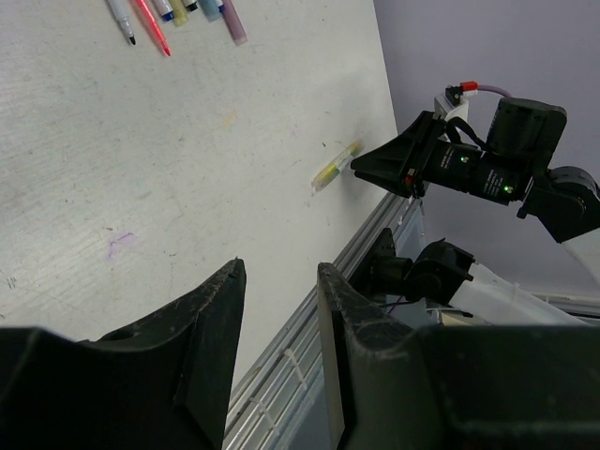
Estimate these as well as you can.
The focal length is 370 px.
So how far away from us is the surface at <76, 17> in this picture (cm)? No need to be exact. Spell it out.

twenty-four centimetres

Estimate the true distance between the surface at <488, 277> and the surface at <365, 69>. I need it in cm. No need to be exact. Spell it out.

thirty-seven centimetres

I wonder if the surface at <365, 69> is further away from the camera than the surface at <215, 362>. Reply YES or NO.

YES

How far is the surface at <488, 277> from where the picture was taken (cm)? No need to be exact. Spell it out.

fifty-one centimetres

How far from the camera would you say the surface at <132, 95> is (cm)? No need to be exact. Spell it out.

twenty-seven centimetres

Depth reading at the surface at <278, 418> (cm)? No need to be exact. Spell it out.

forty-three centimetres

Report the point-to-point distance between the surface at <76, 17> and the surface at <132, 95>. I need it in cm. No need to be exact. Spell it out.

six centimetres

